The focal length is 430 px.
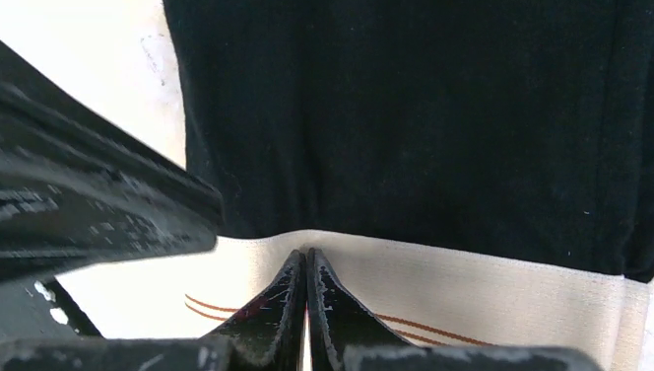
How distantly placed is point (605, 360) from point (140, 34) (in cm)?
20.2

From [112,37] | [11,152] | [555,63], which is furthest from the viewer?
[112,37]

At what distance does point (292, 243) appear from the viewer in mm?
150

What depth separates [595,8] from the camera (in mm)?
109

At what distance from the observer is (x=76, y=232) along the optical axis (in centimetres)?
8.1

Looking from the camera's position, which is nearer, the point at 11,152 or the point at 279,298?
the point at 11,152

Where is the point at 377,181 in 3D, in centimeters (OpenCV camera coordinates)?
(1.6, -0.1, 13.6)

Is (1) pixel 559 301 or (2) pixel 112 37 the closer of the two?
(1) pixel 559 301

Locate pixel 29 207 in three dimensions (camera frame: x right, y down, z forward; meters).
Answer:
(-0.053, 0.004, 0.073)

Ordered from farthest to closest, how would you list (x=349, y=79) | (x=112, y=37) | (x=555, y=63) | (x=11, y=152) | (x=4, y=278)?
(x=112, y=37), (x=349, y=79), (x=555, y=63), (x=4, y=278), (x=11, y=152)

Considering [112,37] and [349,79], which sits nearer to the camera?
[349,79]

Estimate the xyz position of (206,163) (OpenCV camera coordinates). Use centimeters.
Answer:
(-4.4, -0.8, 15.6)

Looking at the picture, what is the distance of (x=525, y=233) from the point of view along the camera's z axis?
0.121m

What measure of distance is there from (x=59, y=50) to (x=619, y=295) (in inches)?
9.38

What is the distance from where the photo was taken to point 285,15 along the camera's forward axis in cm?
14.0

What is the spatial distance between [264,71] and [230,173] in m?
0.037

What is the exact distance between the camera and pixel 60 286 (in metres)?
0.208

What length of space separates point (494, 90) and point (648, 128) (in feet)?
0.126

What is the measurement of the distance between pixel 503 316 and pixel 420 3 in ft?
0.315

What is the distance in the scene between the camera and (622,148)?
10.8cm

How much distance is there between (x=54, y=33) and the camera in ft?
0.643

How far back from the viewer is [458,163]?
0.126m
